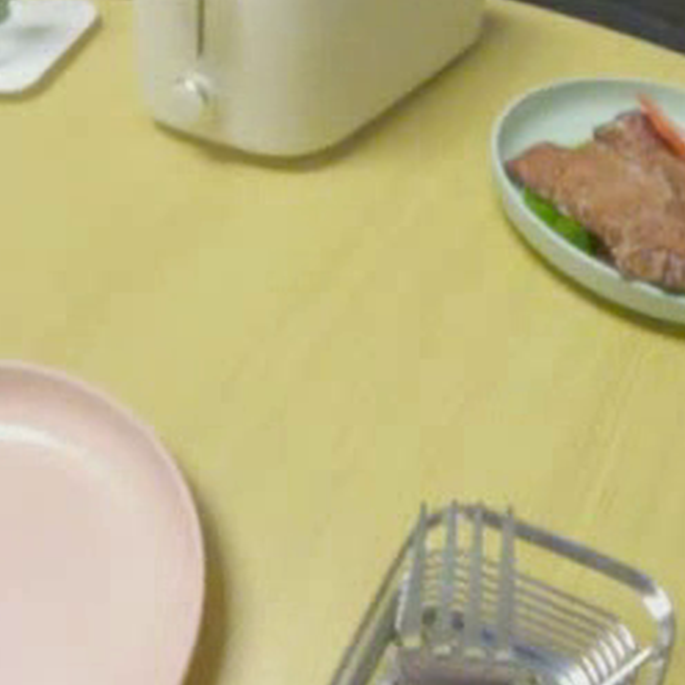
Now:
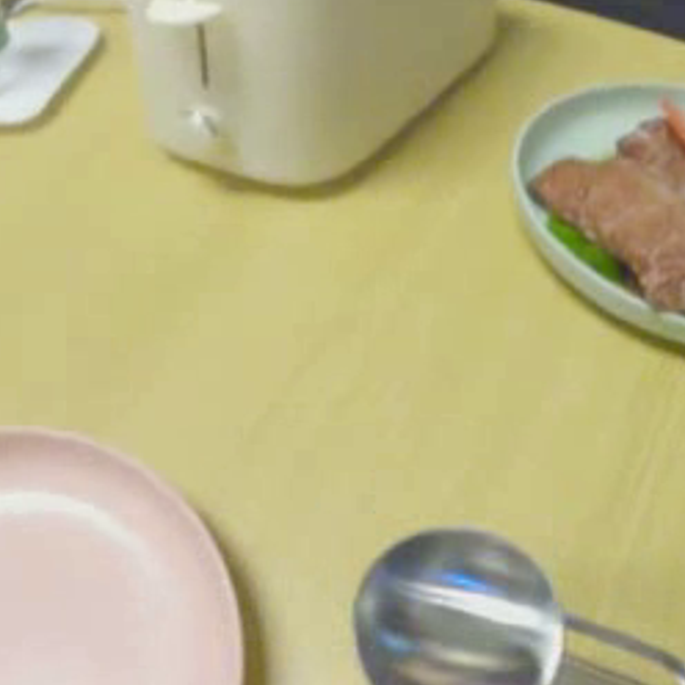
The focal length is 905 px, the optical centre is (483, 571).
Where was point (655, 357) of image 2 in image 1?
[624, 330]
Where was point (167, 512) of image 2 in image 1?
[138, 447]
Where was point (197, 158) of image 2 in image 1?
[185, 127]
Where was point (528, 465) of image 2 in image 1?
[494, 425]
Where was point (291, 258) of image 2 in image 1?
[270, 225]
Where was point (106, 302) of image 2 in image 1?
[87, 259]
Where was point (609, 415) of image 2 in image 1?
[575, 382]
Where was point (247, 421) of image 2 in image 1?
[218, 374]
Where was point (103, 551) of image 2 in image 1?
[67, 491]
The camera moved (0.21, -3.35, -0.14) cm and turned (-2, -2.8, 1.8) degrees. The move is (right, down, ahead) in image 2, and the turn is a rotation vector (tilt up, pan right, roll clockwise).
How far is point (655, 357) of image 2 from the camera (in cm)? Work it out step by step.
Same point in image 1: (624, 330)
Lens distortion: too large to triangulate
Depth ≈ 40.8 cm
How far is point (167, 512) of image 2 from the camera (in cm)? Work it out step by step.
Same point in image 1: (138, 447)
Lens distortion: too large to triangulate
Depth ≈ 32.9 cm
